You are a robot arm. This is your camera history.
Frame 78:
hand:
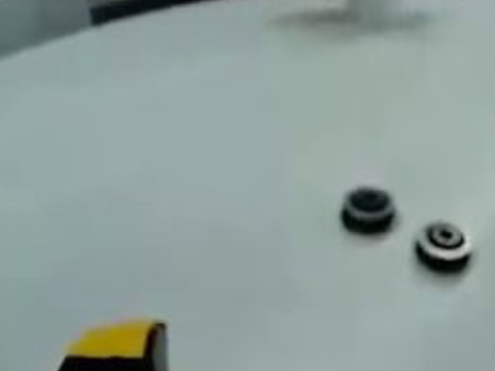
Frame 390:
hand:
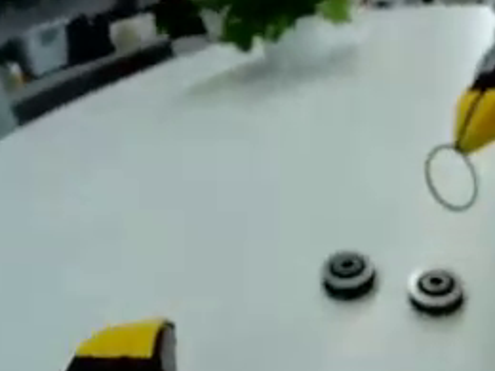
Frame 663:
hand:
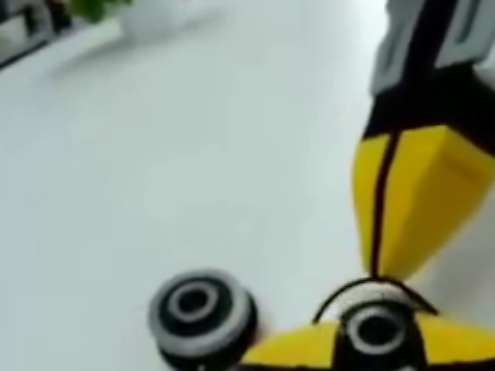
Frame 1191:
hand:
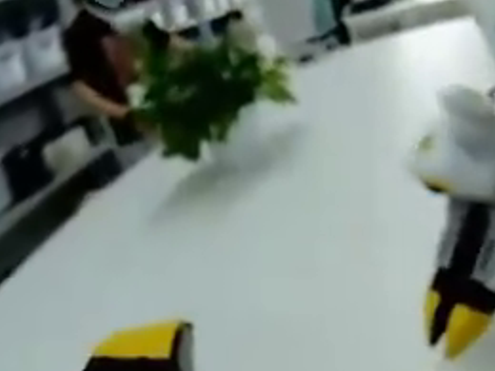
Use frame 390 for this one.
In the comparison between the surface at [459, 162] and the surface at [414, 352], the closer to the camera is the surface at [414, 352].
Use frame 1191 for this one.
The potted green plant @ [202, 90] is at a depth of 80.3 centimeters.
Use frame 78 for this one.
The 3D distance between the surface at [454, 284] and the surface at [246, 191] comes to 20.0 centimeters.
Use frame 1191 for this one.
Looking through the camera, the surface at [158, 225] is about 82.5 centimeters away.
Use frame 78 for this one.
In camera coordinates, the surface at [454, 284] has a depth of 25.5 centimeters.
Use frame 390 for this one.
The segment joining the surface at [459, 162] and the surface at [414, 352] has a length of 28.0 centimeters.
